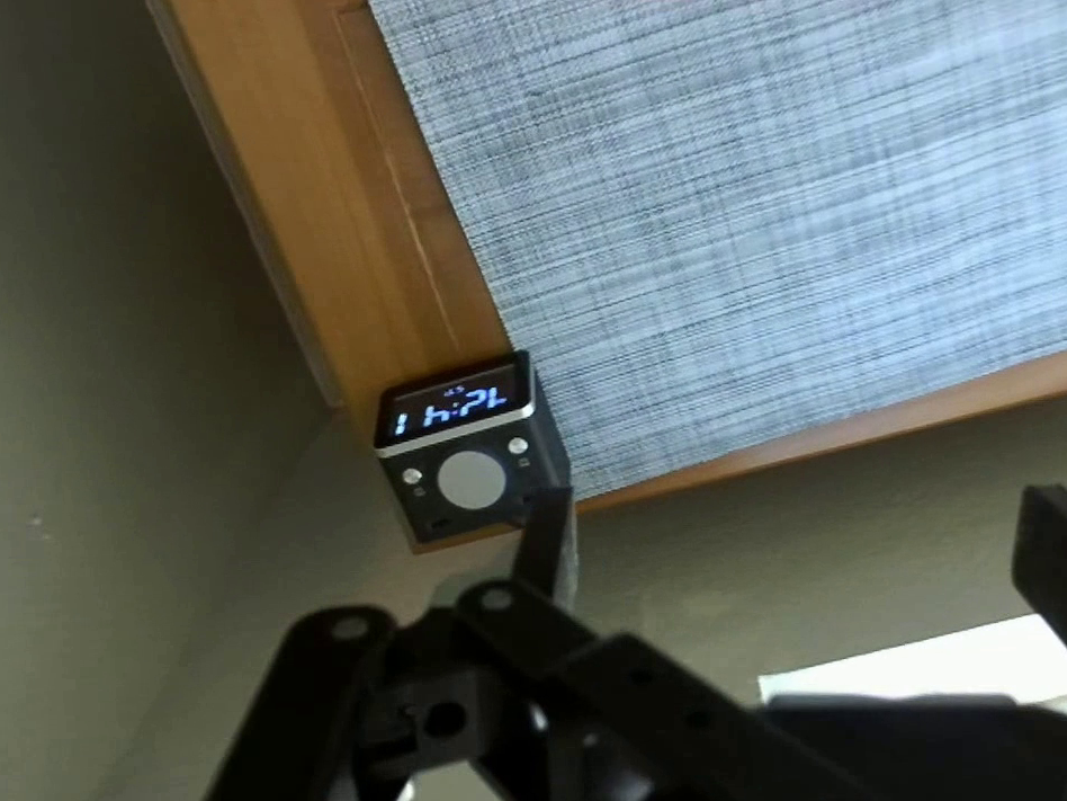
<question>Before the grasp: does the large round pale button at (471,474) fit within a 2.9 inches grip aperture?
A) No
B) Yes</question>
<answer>B</answer>
